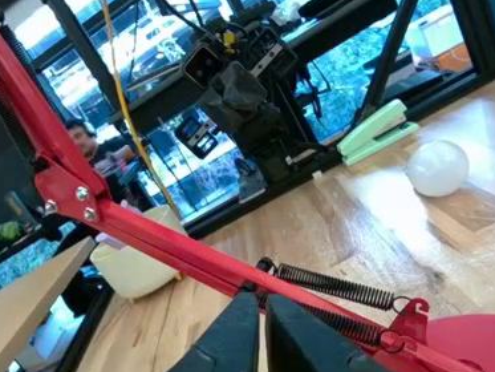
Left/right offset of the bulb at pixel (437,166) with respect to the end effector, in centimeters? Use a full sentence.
Measured sideways from the fingers, the position of the bulb at pixel (437,166) is 22.8 centimeters to the right.
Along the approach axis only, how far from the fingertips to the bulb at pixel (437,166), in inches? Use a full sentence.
The approach depth from the fingertips to the bulb at pixel (437,166) is about 13.9 inches.
